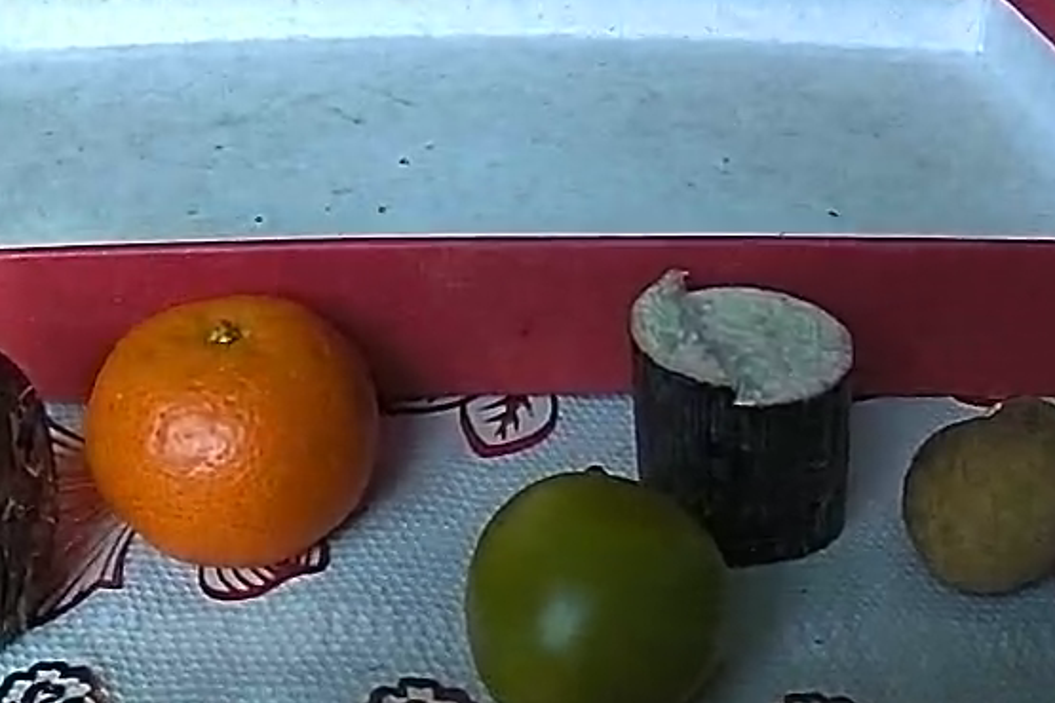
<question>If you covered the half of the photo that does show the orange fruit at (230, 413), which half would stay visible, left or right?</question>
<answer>Right.</answer>
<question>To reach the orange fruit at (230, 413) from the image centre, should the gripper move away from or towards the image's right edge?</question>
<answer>Away from.</answer>
